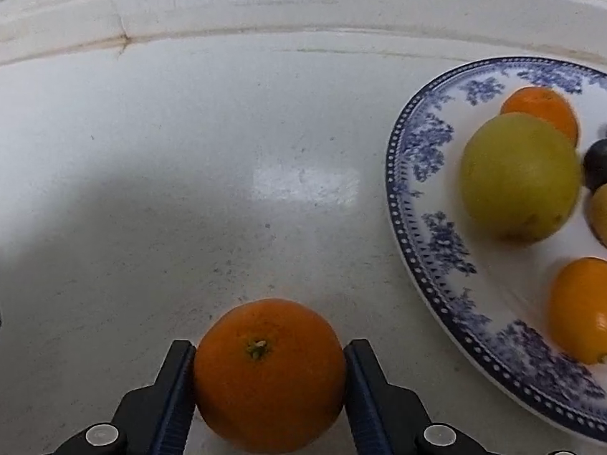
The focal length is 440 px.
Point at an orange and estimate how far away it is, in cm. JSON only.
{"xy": [269, 375], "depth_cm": 9.2}
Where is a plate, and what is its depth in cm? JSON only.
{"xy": [436, 235], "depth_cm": 15.4}
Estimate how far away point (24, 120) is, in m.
0.269
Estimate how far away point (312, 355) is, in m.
0.096
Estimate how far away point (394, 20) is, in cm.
25.8
